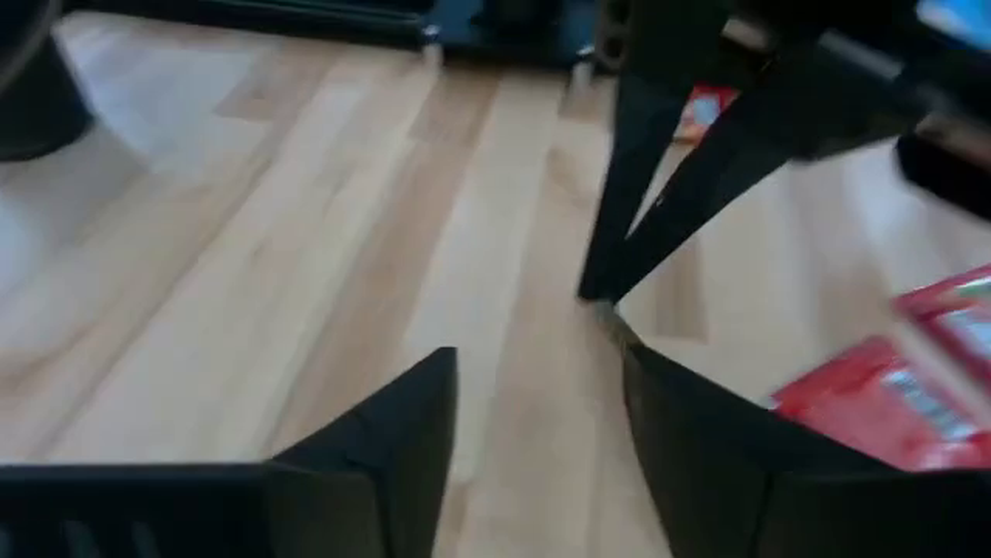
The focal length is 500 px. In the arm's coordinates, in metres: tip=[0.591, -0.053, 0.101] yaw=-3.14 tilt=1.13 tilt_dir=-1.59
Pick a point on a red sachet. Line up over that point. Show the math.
Red sachet: pixel (864, 400)
Where the gripper would land: (516, 520)
Gap right in the image ~ 0.144 m
Gap up in the image ~ 0.047 m
Image right, in the arm's axes = (cos(yaw), sin(yaw)) = (cos(-3.14), sin(-3.14)) = (-1.000, -0.002)
Image up, in the arm's axes = (-sin(yaw), cos(yaw)) = (0.002, -1.000)
Move = gap right * image right + gap up * image up = 0.144 * (-1.000, -0.002) + 0.047 * (0.002, -1.000) = (-0.144, -0.047) m
Goal = tip + move = (0.591, -0.053) + (-0.144, -0.047) = (0.447, -0.100) m
Length of the move = sqrt((-0.144)**2 + (-0.047)**2) = 0.151 m
Lined up to begin with (within 0.02 m)? 0.151 >= 0.02, so no
